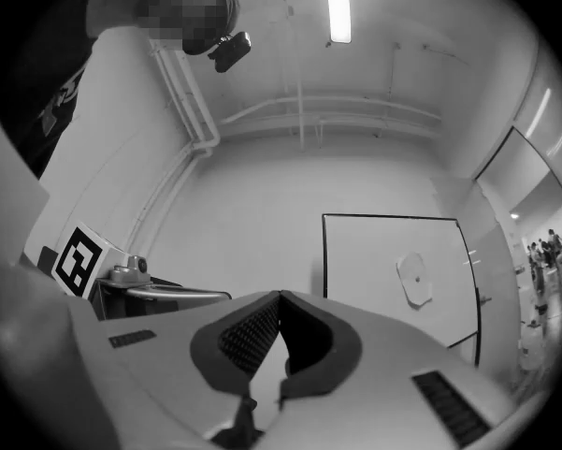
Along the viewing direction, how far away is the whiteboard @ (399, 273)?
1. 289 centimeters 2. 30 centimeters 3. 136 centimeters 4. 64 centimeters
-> 4
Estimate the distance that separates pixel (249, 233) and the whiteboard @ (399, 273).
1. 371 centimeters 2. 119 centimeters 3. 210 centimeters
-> 2
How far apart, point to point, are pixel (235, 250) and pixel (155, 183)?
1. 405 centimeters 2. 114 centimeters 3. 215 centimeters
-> 2
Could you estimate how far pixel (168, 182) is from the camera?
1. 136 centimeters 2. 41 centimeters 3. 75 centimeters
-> 1
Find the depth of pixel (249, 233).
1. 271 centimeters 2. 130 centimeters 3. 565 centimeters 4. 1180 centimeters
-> 2
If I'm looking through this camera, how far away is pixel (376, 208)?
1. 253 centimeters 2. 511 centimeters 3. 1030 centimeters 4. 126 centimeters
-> 4
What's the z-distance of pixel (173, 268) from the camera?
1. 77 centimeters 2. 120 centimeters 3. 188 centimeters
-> 2
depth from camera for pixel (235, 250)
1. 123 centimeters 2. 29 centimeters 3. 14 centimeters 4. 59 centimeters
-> 1
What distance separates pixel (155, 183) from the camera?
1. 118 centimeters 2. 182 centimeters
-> 1
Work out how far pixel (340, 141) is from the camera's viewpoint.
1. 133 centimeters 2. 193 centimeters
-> 2
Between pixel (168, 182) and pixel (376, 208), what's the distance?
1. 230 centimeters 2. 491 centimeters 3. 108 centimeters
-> 1
